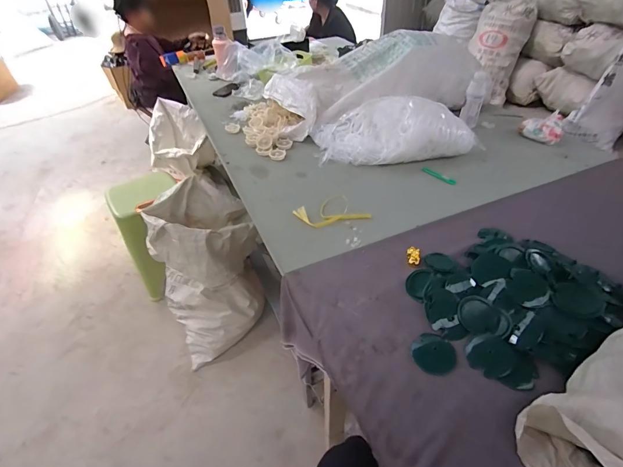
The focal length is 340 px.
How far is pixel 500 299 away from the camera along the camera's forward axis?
65.4cm

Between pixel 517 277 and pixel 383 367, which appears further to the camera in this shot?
pixel 517 277

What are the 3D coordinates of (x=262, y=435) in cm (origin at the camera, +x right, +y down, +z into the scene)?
(-15.5, 63.7, 105.4)

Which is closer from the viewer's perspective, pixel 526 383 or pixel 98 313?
pixel 526 383

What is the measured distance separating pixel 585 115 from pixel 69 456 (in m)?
2.94

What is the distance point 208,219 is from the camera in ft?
4.11

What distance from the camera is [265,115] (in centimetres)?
126.9

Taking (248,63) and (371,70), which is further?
(248,63)

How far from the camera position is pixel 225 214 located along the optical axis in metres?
1.25

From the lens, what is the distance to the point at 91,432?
1110 millimetres

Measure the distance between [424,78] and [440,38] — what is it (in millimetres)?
164

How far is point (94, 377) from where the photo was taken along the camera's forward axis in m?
1.25

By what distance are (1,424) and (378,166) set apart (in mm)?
1548

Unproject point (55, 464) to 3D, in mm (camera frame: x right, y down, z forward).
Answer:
(-804, 727, 1049)

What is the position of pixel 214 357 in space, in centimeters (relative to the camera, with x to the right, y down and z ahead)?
(-34.9, 44.9, 121.5)

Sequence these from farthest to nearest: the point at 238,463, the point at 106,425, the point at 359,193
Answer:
the point at 106,425 > the point at 238,463 > the point at 359,193

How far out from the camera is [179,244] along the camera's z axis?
104.7 cm

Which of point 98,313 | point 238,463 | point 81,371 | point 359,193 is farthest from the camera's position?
point 98,313

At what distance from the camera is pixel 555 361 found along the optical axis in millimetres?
551

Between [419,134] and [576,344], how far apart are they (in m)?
0.65

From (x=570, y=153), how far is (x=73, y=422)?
1.86 metres

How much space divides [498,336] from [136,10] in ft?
8.91

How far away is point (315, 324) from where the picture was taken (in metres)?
0.64
